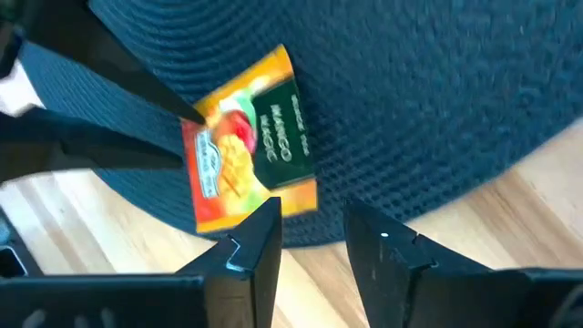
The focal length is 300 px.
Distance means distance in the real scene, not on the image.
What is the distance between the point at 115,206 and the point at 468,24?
0.780 feet

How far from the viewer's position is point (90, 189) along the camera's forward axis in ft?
0.76

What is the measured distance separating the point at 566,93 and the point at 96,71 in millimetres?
160

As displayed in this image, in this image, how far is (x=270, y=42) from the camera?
124mm

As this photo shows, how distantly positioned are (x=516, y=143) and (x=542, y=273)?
0.07 m

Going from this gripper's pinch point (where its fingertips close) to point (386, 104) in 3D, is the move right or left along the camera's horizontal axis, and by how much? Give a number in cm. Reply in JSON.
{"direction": "right", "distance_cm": 2.4}

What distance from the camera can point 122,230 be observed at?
0.732ft

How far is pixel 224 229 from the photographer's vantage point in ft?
0.52

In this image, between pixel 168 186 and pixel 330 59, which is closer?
pixel 330 59

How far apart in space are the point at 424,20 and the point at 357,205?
0.06 meters

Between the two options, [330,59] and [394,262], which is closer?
[394,262]

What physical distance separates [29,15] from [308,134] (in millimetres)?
104

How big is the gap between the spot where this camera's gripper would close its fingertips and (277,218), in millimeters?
26

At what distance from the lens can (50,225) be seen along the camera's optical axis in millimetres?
283

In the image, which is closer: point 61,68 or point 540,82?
point 540,82

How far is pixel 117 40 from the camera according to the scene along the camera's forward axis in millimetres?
120

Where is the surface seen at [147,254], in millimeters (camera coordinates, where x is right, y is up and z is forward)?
(-104, -67, 214)

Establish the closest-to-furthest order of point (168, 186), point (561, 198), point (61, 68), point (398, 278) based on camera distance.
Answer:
point (398, 278)
point (561, 198)
point (168, 186)
point (61, 68)

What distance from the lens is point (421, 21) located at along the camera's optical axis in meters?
0.10

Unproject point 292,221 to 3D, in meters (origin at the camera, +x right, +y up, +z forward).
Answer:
(0.001, -0.028, 0.140)

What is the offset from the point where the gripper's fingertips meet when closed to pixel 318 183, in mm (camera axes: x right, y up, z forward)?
(1, 9, 19)

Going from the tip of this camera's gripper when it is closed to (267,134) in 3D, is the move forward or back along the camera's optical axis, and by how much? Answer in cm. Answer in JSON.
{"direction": "forward", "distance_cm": 2.4}

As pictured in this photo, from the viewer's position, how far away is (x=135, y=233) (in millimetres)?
215

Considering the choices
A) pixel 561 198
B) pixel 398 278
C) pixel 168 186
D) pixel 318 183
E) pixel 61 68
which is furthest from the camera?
pixel 61 68

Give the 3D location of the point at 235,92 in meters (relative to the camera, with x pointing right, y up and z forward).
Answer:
(-0.026, 0.032, 0.138)

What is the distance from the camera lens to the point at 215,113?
0.478ft

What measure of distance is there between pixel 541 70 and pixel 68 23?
15.3 centimetres
